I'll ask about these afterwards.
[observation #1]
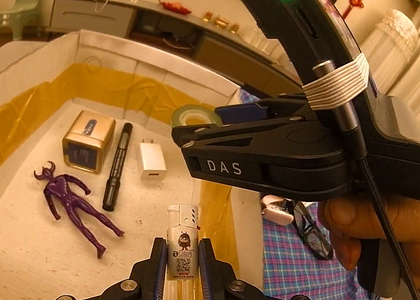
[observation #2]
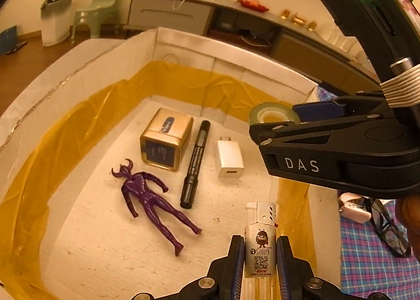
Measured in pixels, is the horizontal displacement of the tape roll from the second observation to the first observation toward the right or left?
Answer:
left
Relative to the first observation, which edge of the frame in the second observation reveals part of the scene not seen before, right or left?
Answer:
left
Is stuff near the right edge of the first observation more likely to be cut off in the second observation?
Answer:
yes
